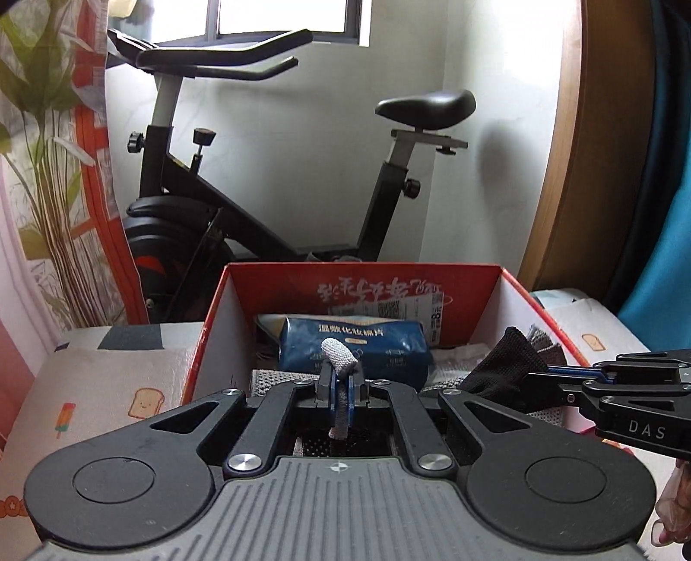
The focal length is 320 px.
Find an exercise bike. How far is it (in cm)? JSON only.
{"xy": [178, 225], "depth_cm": 70.8}
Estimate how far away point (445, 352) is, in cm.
34.1
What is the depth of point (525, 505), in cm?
4.0
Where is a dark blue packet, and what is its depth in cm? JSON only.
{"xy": [389, 349], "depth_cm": 26.1}
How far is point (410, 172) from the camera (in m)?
1.055
